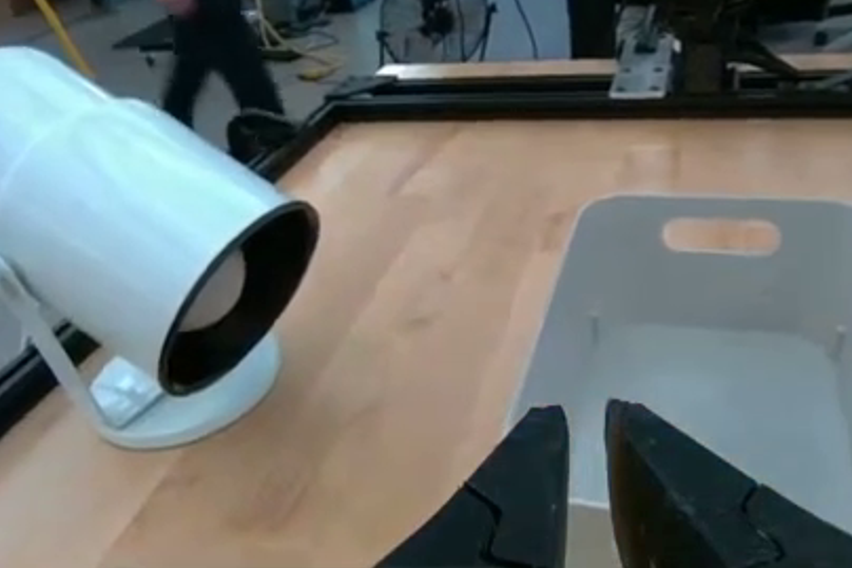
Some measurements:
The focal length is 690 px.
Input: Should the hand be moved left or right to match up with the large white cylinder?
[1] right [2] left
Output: [2] left
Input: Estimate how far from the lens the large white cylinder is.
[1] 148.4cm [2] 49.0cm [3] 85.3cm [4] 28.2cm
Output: [4] 28.2cm
